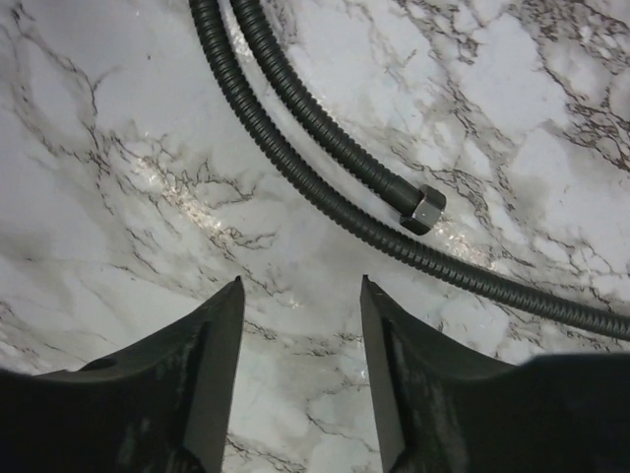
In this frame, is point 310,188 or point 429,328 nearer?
point 429,328

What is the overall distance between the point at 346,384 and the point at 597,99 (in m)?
0.21

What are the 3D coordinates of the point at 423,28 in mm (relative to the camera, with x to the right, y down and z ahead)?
(52, -103, 188)

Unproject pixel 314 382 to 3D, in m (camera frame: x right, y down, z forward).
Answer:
(-0.002, 0.086, 0.231)

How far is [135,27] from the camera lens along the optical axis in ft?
0.62

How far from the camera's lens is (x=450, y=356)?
76 mm

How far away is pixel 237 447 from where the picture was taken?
9.49 inches

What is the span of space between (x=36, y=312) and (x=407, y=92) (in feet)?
0.79

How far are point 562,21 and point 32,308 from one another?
0.32 m

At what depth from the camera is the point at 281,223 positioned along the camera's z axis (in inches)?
8.25

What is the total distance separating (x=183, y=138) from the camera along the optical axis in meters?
0.20

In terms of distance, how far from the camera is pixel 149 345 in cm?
8.7

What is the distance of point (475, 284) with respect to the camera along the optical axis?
20.4cm

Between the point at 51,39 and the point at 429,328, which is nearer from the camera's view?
the point at 429,328

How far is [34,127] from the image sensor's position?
0.20 meters

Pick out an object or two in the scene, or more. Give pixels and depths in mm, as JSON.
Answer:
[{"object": "floppy hose", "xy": [295, 108], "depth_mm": 187}, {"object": "table", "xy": [118, 148], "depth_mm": 201}]

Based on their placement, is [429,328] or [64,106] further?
[64,106]
